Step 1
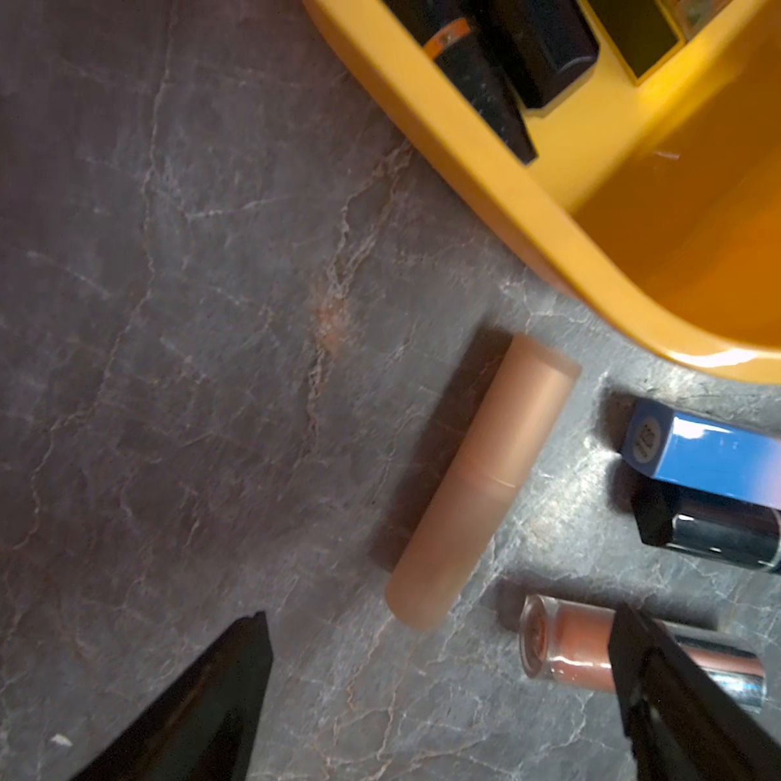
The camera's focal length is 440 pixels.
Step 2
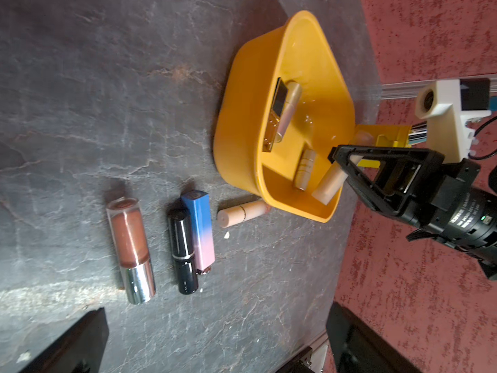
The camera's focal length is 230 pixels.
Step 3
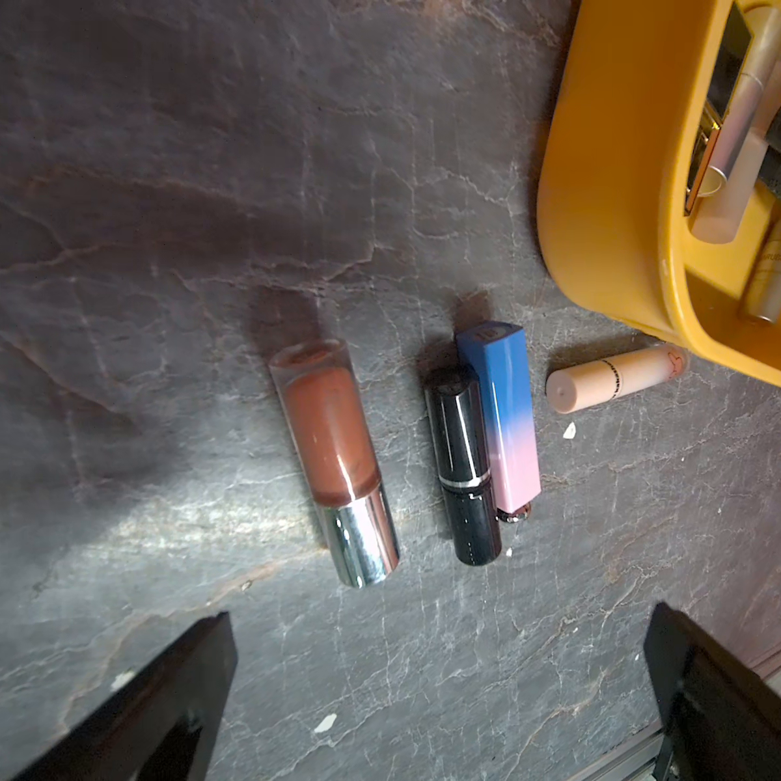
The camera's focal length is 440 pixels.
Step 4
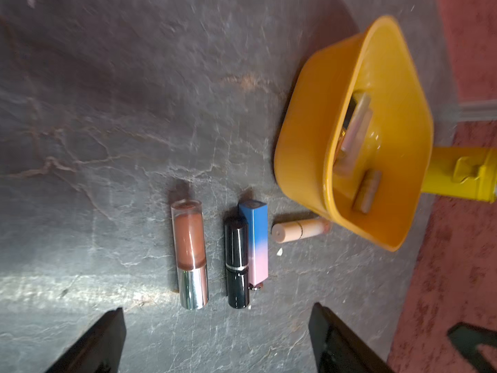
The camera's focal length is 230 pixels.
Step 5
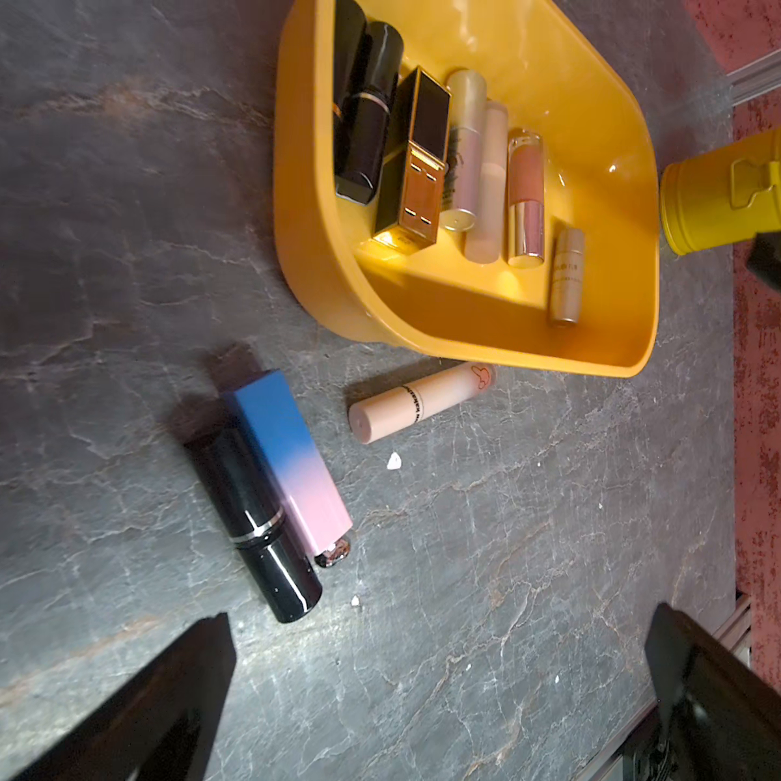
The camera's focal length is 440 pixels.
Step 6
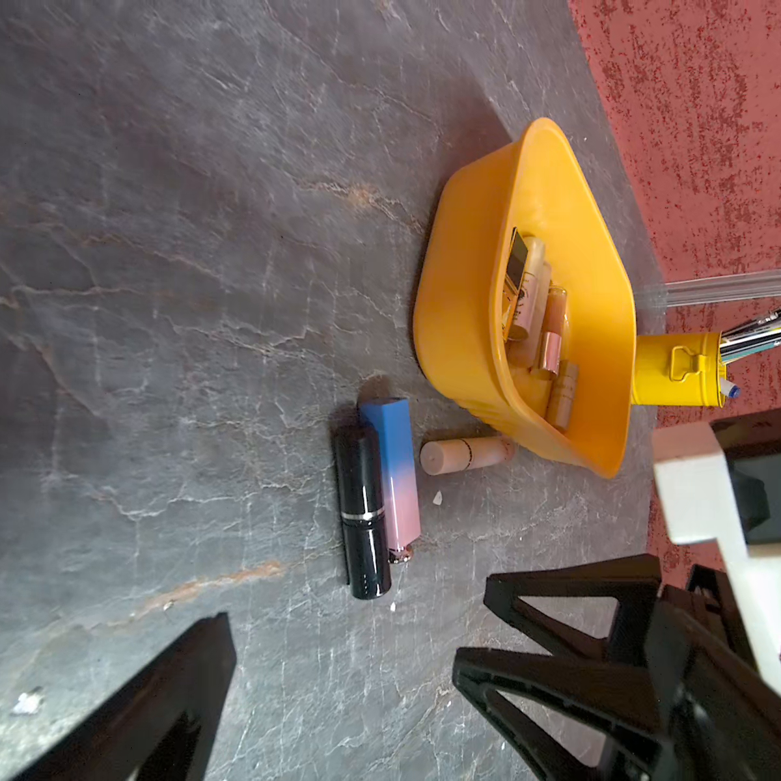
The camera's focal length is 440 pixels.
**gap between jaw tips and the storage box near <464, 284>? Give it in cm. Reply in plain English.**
Around 15.9cm to the storage box near <464, 284>.

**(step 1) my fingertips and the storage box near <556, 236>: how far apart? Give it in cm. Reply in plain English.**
The storage box near <556, 236> is 8.0cm away.

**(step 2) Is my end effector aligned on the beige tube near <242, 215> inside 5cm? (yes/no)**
No

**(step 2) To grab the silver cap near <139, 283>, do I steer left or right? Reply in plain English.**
Left, that's it.

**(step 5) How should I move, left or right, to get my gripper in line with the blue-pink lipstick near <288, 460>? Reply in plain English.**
Going by the photo, left.

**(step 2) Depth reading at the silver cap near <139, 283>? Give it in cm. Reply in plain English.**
It's about 17.5cm away.

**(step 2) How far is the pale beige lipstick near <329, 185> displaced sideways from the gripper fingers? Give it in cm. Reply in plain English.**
Something like 14.2cm right.

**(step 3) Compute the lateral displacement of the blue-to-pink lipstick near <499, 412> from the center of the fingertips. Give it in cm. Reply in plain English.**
It's 2.2cm right.

